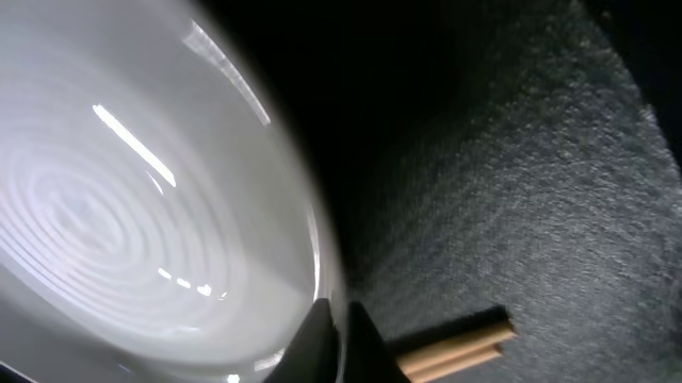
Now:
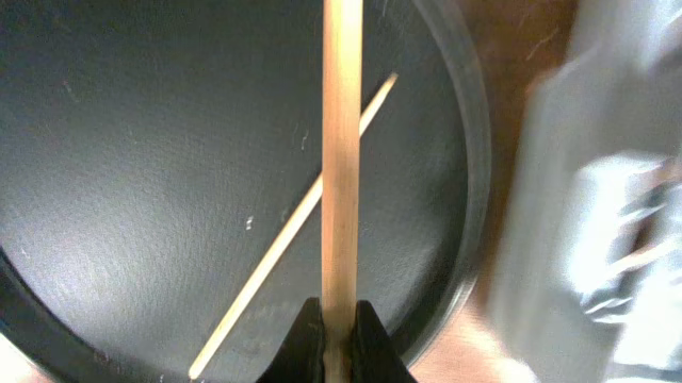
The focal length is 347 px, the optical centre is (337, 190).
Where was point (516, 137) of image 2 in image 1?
out of view
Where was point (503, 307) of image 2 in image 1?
out of view
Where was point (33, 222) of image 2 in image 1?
out of view
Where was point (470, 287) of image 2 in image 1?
out of view
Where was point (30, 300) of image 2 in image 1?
out of view
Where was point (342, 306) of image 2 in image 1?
moved
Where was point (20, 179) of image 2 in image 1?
out of view
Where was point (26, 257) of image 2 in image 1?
out of view
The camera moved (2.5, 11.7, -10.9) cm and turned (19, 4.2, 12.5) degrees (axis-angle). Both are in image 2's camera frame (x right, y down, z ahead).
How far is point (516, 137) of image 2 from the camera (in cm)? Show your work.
Match in image 1: out of view, so can't triangulate
Depth ≈ 18.4 cm
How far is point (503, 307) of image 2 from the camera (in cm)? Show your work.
Match in image 1: out of view, so can't triangulate
Depth ≈ 19.0 cm
